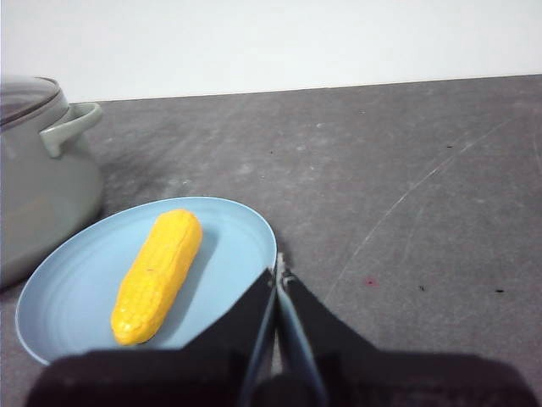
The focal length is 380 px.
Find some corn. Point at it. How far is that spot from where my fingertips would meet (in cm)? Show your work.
Where the fingertips would meet: at (277, 276), depth ≈ 13.4 cm
Corn: at (155, 277), depth ≈ 27.3 cm
Ahead = object depth - fingertip depth = 27.3 - 13.4 = 13.9 cm
Right of the fingertips ≈ -8.7 cm
Down from the fingertips ≈ 2.8 cm
Straight-line distance = sqrt(ahead^2 + right^2 + down^2) = sqrt(13.9^2 + (-8.7)^2 + 2.8^2) = 16.6 cm
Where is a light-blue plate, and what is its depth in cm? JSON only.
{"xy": [66, 301], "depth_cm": 30.7}
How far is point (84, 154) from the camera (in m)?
0.365
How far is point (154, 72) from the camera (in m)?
0.801
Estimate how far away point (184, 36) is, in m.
0.748
